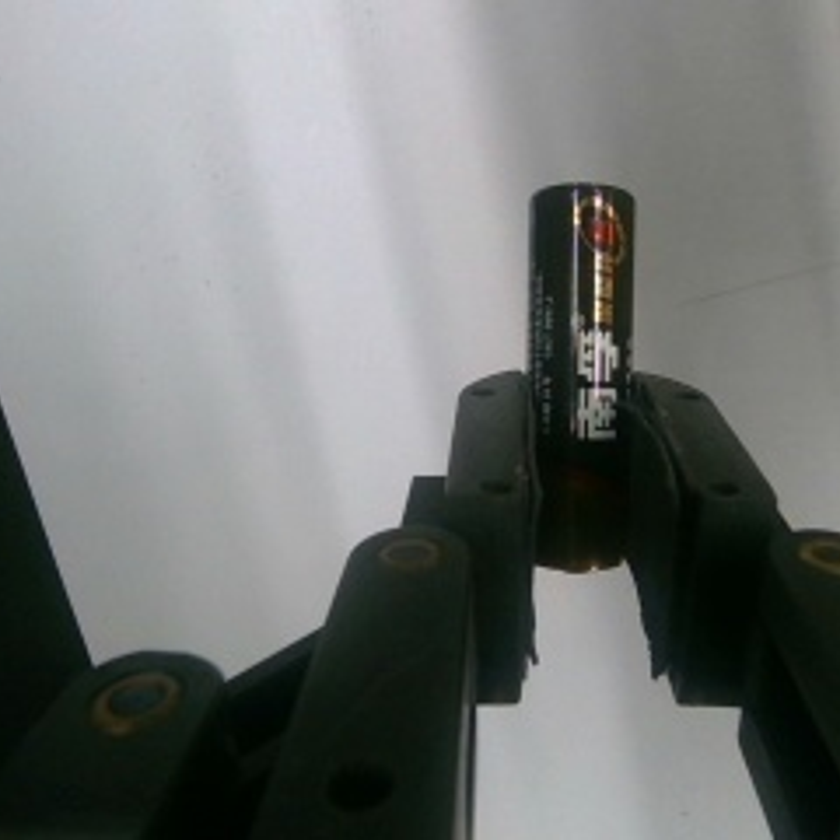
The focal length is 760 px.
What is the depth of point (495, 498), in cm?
7.6
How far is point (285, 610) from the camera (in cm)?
24.6
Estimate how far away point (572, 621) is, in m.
0.258
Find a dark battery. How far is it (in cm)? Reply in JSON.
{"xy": [582, 215], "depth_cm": 8.0}
